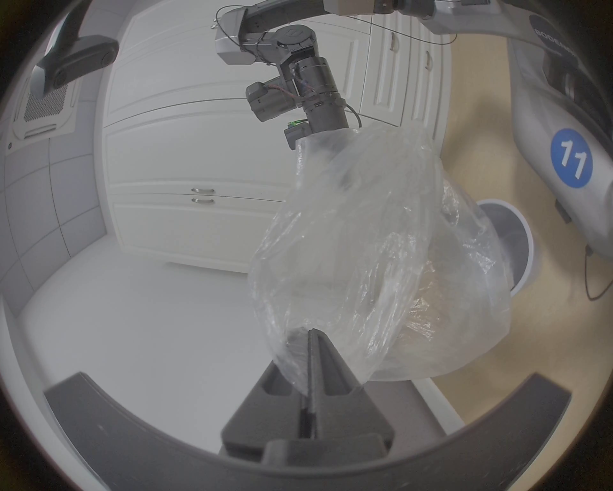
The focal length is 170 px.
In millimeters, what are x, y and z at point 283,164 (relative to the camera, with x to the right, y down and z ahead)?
(-88, -318, 604)

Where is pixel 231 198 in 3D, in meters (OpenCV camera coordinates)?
(-0.314, -0.204, 0.656)

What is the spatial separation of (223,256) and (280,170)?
1.655ft

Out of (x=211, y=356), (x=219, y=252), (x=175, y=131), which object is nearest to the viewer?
(x=175, y=131)

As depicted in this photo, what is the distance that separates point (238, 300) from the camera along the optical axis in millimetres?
917

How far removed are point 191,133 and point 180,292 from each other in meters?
0.886

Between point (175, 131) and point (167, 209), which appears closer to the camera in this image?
point (175, 131)

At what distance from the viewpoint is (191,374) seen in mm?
499

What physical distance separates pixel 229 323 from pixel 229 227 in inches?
19.52

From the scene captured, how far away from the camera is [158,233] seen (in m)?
0.707

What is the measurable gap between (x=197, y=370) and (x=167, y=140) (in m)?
0.999

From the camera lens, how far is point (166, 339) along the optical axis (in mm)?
592

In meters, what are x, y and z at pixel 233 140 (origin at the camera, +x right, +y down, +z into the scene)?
(-0.279, -0.412, 0.545)

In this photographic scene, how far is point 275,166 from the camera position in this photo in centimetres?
60.7

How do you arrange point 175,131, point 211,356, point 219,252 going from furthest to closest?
point 219,252
point 211,356
point 175,131

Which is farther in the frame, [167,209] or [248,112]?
[167,209]

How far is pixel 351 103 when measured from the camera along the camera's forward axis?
0.492m

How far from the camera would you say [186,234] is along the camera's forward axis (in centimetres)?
72.1

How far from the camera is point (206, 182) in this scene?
613mm

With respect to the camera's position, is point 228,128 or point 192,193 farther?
point 192,193

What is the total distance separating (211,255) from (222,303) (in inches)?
11.83

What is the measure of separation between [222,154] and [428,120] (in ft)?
2.929

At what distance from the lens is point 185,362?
1.746ft
